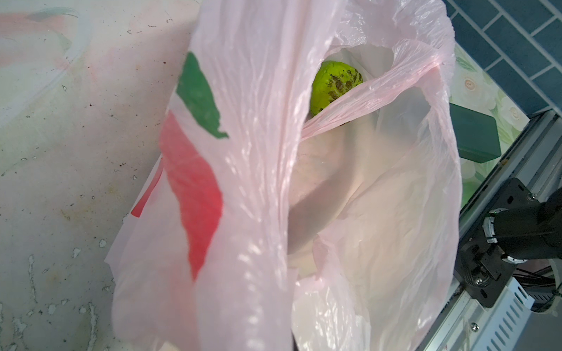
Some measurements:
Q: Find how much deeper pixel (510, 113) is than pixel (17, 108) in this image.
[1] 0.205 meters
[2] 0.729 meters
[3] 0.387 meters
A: 1
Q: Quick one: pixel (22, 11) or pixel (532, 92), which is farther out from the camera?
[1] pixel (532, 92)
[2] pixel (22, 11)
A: 1
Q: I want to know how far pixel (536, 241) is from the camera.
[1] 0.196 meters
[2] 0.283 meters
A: 2
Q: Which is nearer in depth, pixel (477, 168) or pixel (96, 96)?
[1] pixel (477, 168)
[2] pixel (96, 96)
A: 2
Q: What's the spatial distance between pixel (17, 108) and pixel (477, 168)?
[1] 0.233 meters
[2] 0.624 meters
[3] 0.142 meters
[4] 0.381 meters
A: 2
